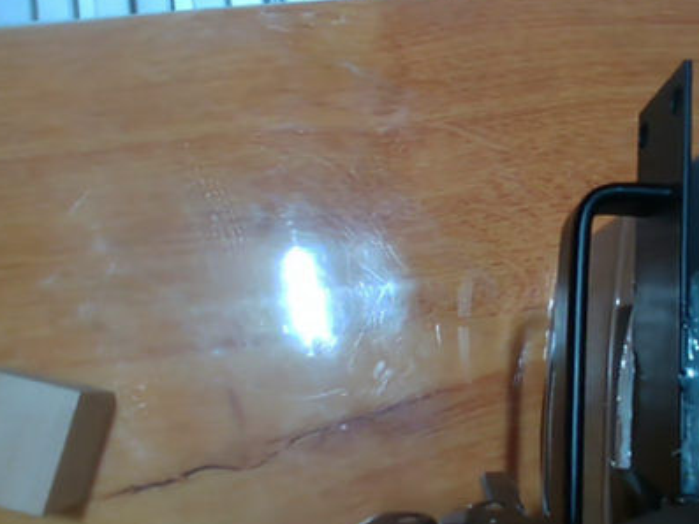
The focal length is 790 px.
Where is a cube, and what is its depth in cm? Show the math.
Location: (22, 443)
Edges: (7, 509), (36, 377)
Span in the image = √((36 - 7)² + (509 - 377)²) = 135 px
True span ≈ 5.2 cm
Depth = focal length · true span / span in the image = 790 · 5.2 / 135 = 30.4 cm
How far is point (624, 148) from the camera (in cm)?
40.4
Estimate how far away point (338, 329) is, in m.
0.379
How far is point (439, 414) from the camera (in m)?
0.379
